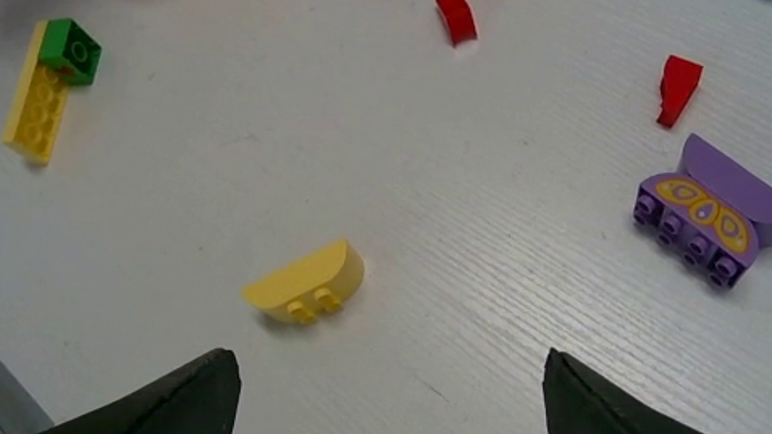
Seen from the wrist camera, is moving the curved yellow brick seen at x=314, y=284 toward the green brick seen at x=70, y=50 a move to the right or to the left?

left

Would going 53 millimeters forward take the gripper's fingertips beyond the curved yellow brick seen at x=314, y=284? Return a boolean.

False

